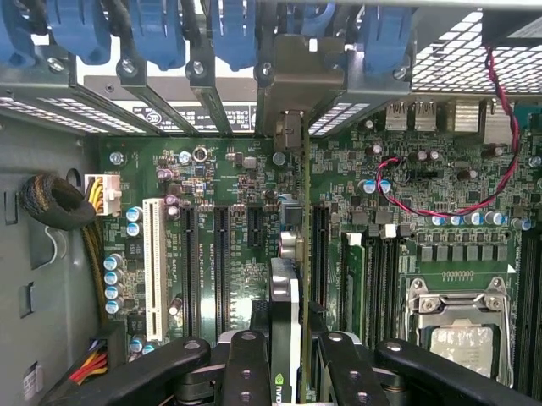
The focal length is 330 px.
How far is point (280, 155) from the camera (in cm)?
21.0
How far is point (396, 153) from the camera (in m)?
0.212
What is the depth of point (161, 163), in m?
0.207
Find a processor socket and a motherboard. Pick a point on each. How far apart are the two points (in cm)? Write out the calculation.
Processor socket: at (461, 326), depth ≈ 21.9 cm
Motherboard: at (432, 281), depth ≈ 22.1 cm
Offset across the image ≈ 3.5 cm
Depth offset = 22.1 - 21.9 = 0.2 cm
Total distance = sqrt(offset across the image^2 + depth offset^2) = sqrt(3.5^2 + 0.2^2) = 3.5 cm
